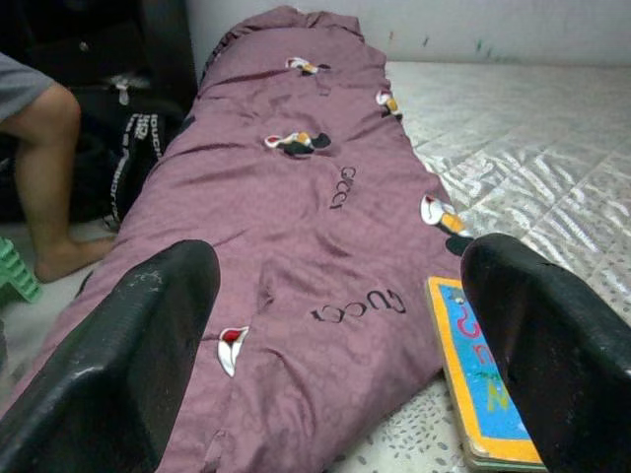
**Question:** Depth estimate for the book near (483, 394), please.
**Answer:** around 34.2 centimeters

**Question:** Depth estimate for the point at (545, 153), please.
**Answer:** around 80.6 centimeters

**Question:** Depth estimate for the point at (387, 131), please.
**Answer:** around 82.1 centimeters

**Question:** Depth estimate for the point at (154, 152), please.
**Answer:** around 109.2 centimeters

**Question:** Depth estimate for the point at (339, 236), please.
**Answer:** around 52.1 centimeters

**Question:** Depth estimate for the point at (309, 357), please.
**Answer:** around 30.8 centimeters

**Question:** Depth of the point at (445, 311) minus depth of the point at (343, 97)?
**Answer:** around -52.9 centimeters

